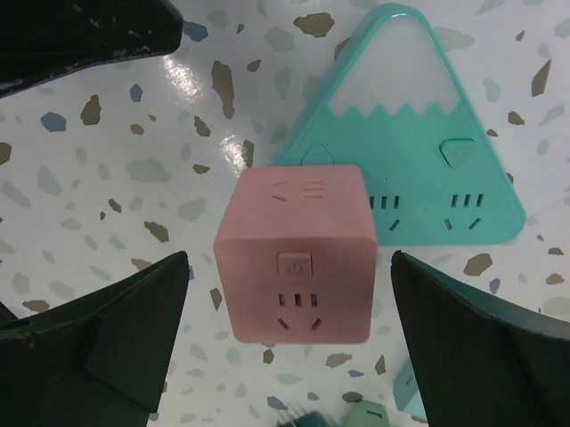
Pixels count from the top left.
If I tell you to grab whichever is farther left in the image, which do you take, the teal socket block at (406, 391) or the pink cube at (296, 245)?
The pink cube
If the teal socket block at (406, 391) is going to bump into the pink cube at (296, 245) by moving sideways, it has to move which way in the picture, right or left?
Left
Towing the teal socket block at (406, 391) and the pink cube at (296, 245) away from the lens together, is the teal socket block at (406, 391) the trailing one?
No
